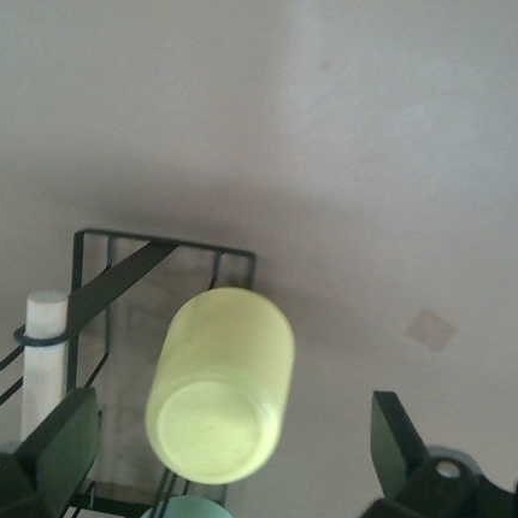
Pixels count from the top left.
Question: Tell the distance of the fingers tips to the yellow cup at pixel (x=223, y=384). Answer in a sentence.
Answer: The fingertips are 2.3 centimetres from the yellow cup at pixel (x=223, y=384).

